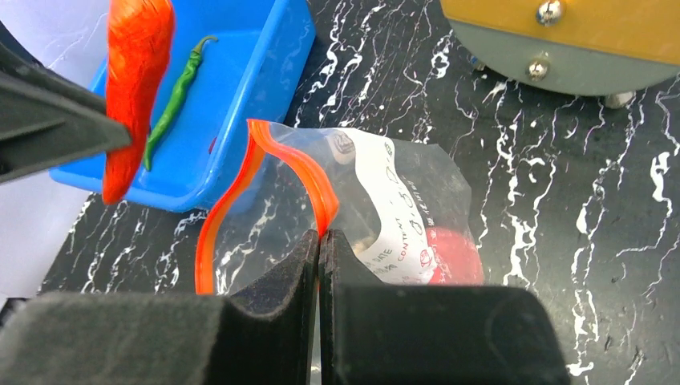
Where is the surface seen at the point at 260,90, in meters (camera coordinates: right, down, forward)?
(-0.100, -0.132, 0.434)

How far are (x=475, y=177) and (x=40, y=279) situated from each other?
733 mm

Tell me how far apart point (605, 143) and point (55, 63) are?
80.2 centimetres

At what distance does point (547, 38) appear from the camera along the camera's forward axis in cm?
32.0

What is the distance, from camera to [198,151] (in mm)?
564

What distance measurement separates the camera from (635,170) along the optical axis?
0.34 meters

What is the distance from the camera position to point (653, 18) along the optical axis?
0.843 ft

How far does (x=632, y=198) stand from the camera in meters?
0.34

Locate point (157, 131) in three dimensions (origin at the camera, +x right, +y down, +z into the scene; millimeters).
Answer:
(-311, -109, 587)

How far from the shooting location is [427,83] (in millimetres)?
465

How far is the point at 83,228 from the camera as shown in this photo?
602 millimetres

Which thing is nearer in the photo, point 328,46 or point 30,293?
point 328,46

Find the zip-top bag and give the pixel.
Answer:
(401, 200)

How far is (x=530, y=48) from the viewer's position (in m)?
0.34

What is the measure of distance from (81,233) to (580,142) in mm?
757

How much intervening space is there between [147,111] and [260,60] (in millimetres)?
220

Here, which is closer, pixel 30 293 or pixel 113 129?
pixel 113 129
